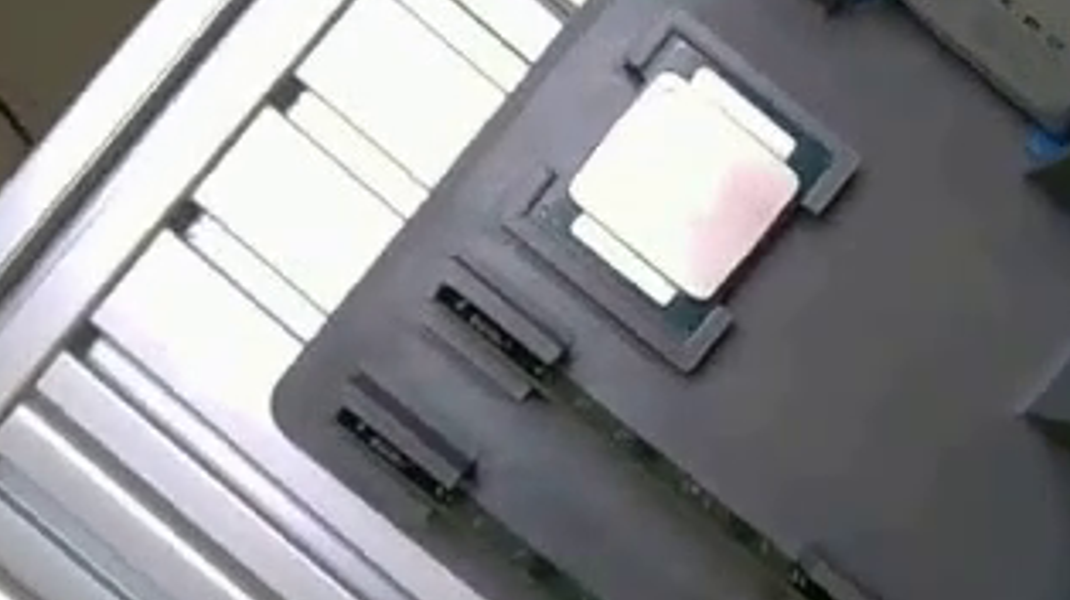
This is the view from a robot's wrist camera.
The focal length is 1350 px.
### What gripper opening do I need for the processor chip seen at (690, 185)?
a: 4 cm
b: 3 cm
a

